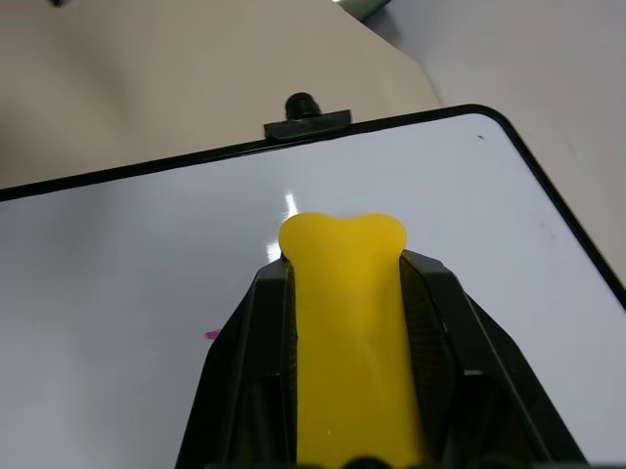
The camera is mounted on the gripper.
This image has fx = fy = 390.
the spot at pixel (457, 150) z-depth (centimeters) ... 13.9
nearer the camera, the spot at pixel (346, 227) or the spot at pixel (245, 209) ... spot at pixel (346, 227)
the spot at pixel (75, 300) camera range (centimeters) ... 10.8
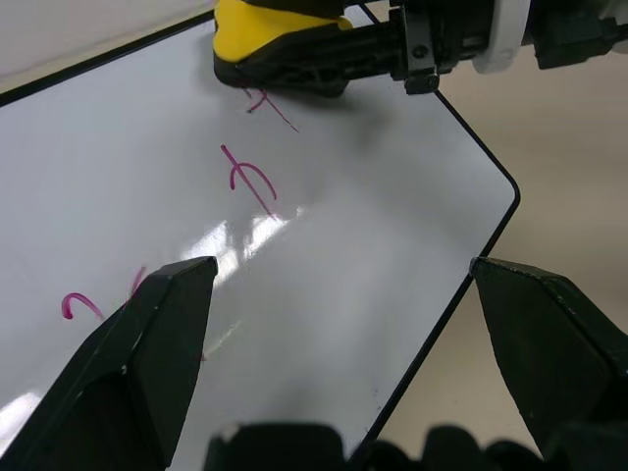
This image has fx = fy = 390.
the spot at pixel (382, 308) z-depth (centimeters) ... 18.8
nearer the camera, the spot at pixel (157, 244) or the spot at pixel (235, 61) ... spot at pixel (157, 244)
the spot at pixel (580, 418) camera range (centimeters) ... 6.5
